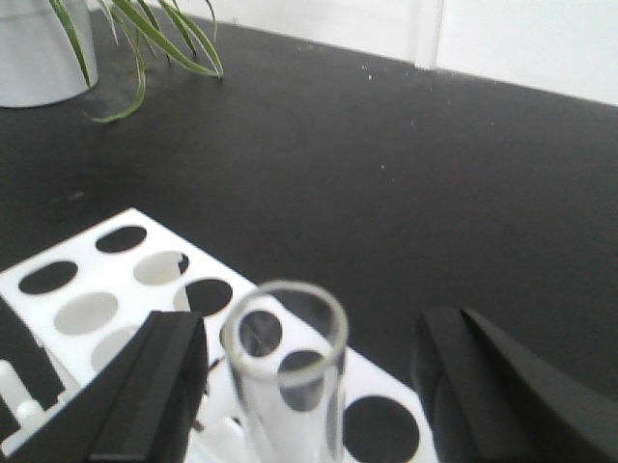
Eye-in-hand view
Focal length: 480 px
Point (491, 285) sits 32.5cm from the camera.
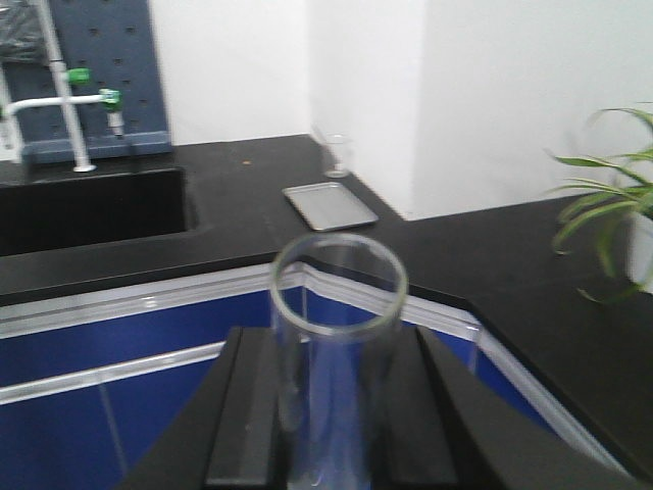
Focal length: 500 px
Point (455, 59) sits 95.6cm from the camera.
